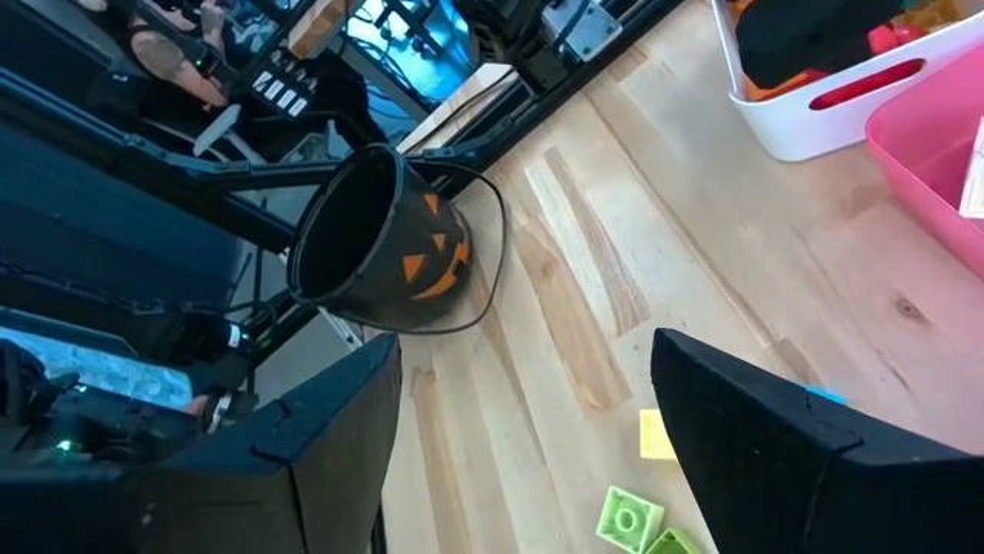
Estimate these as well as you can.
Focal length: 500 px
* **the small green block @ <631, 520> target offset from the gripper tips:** 8.1 cm to the right, 20.8 cm down and 15.0 cm forward
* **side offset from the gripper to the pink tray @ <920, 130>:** 24.5 cm to the right
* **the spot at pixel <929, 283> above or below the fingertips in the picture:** above
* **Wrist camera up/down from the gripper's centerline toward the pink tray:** up
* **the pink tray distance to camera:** 29.5 cm
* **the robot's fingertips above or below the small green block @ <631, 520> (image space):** above
